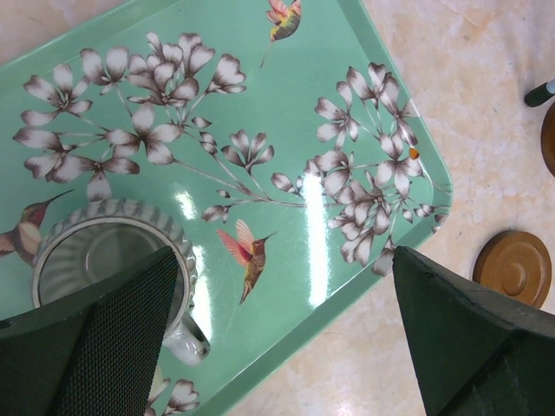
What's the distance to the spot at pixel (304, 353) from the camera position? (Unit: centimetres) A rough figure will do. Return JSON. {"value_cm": 35}
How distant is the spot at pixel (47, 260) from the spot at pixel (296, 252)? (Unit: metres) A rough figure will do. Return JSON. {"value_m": 0.19}
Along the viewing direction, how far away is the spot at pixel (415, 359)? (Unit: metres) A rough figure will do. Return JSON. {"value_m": 0.12}
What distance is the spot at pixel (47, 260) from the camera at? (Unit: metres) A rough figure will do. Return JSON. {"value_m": 0.21}
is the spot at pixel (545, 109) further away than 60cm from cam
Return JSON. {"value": false}
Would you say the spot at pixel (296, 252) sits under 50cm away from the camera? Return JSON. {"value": true}
